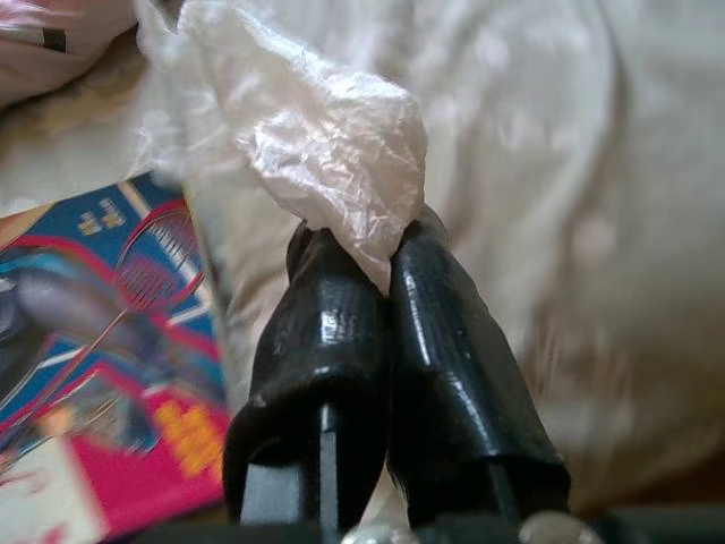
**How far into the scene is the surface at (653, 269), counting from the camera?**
200 mm.

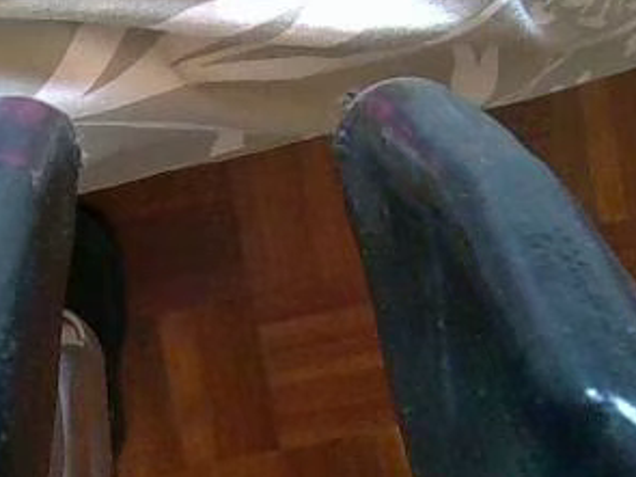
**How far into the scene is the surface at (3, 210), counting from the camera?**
66 mm.

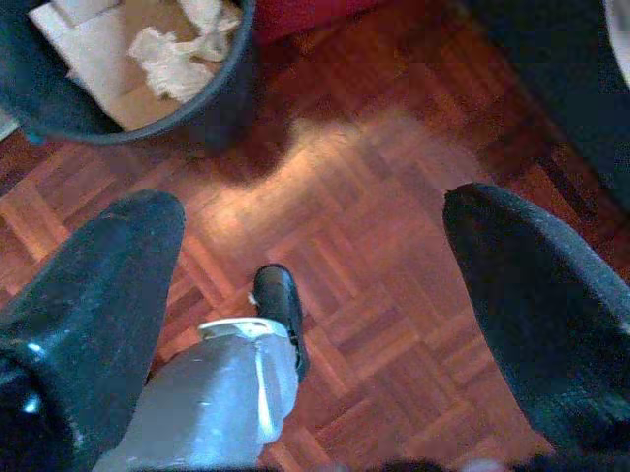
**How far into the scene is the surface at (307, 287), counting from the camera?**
657 mm.

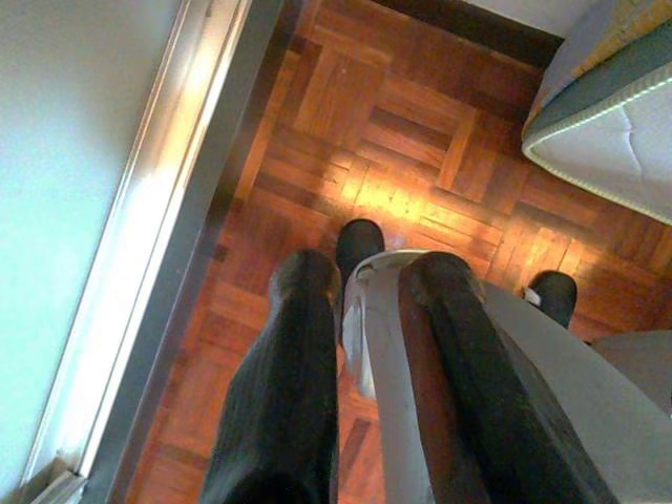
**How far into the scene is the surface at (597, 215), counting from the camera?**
652 mm.

